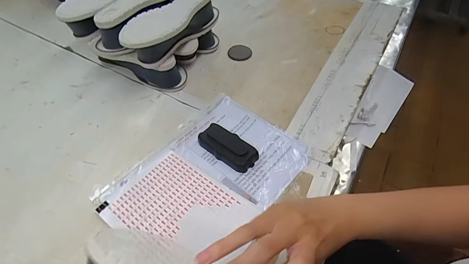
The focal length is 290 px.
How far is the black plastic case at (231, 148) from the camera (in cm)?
49.4
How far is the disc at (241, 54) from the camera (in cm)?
69.6
